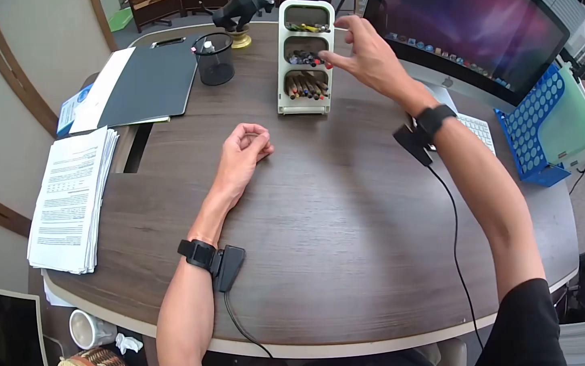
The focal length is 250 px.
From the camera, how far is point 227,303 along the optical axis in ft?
1.08

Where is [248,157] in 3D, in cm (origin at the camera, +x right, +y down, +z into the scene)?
(-6.6, -3.9, 36.9)

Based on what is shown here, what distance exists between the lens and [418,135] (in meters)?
0.34

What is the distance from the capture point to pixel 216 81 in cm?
53.3

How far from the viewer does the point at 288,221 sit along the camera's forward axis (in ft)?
1.30

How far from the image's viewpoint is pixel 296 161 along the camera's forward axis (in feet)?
1.51

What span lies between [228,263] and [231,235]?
5.4 centimetres

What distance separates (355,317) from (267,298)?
0.15 meters

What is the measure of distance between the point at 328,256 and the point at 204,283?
0.19 metres

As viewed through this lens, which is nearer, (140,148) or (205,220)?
(205,220)

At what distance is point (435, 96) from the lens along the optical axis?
0.59 meters

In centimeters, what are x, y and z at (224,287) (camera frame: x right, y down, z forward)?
(-10.1, 15.0, 33.0)

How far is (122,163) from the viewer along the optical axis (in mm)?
466

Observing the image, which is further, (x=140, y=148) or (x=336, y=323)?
(x=140, y=148)

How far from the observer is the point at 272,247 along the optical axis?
37.2 centimetres

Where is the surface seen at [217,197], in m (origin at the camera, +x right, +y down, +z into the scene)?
(-0.107, 0.019, 0.341)

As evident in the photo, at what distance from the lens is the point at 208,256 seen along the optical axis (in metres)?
0.32

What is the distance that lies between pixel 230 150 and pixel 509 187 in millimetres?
391

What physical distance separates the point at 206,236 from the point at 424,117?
0.34 metres

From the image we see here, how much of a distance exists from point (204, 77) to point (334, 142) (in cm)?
34.3
